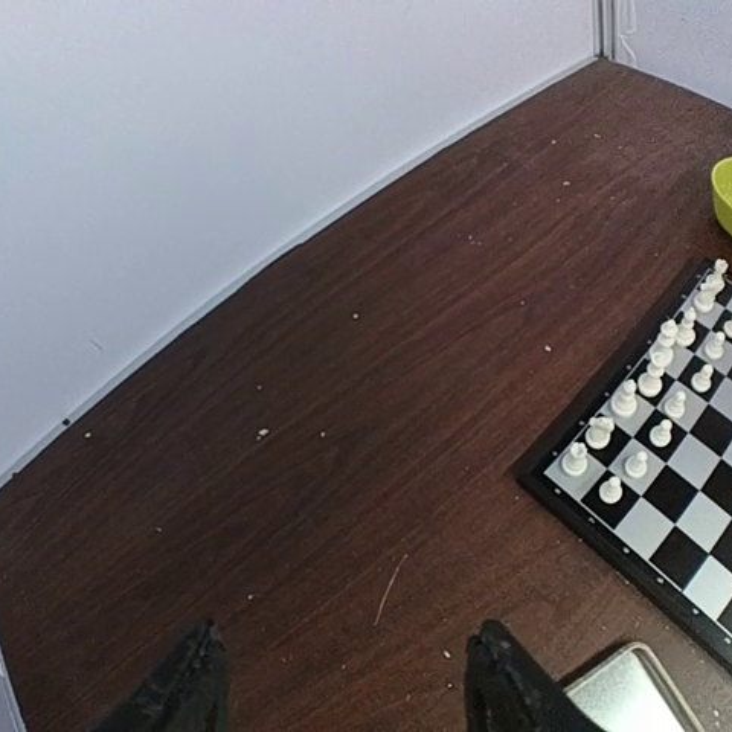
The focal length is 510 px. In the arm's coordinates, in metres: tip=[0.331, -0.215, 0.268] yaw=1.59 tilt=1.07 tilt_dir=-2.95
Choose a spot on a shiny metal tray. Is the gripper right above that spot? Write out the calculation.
Shiny metal tray: pixel (627, 694)
Going straight down, the gripper lands at: (457, 678)
Error right in the image ≈ 0.111 m
Error up in the image ≈ -0.027 m
Image right, in the arm's axes = (cos(yaw), sin(yaw)) = (cos(1.59), sin(1.59)) = (-0.019, 1.000)
Image up, in the arm's axes = (-sin(yaw), cos(yaw)) = (-1.000, -0.019)
Move = error right × image right + error up × image up = 0.111 × (-0.019, 1.000) + (-0.027) × (-1.000, -0.019) = (0.025, 0.112) m
Goal = tip + move = (0.331, -0.215) + (0.025, 0.112) = (0.356, -0.103) m
Distance to move = √(0.025² + 0.112²) = 0.115 m
Lined up (within 0.02 m)? 0.115 ≥ 0.02, so no
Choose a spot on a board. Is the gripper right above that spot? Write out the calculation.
Board: pixel (712, 532)
Going straight down, the gripper lands at: (457, 678)
Error right in the image ≈ 0.185 m
Error up in the image ≈ 0.066 m
Image right, in the arm's axes = (cos(yaw), sin(yaw)) = (cos(1.59), sin(1.59)) = (-0.019, 1.000)
Image up, in the arm's axes = (-sin(yaw), cos(yaw)) = (-1.000, -0.019)
Move = error right × image right + error up × image up = 0.185 × (-0.019, 1.000) + 0.066 × (-1.000, -0.019) = (-0.070, 0.184) m
Goal = tip + move = (0.331, -0.215) + (-0.070, 0.184) = (0.261, -0.031) m
Distance to move = √((-0.070)² + 0.184²) = 0.197 m
Lined up (within 0.02 m)? 0.197 ≥ 0.02, so no
